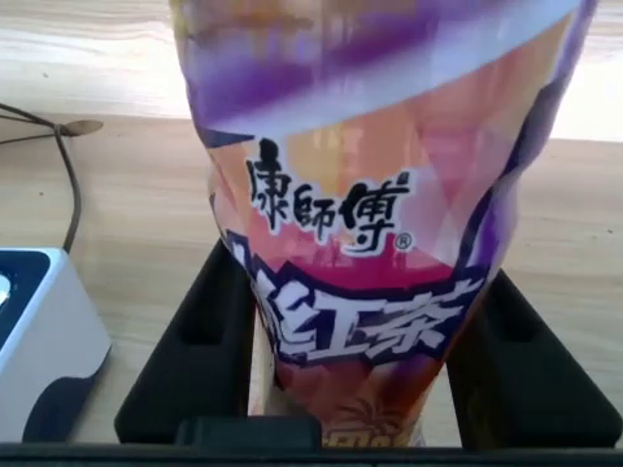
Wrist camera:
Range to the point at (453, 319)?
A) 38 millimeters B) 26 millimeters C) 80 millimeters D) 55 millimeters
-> C
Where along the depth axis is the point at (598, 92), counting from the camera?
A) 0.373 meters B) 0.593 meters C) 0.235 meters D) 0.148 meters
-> A
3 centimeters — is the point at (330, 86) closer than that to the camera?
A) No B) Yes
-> A
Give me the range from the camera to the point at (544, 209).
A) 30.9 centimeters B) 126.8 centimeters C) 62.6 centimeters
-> A
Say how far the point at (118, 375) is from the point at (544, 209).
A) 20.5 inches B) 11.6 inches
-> B
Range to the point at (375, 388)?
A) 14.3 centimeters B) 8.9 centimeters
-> B
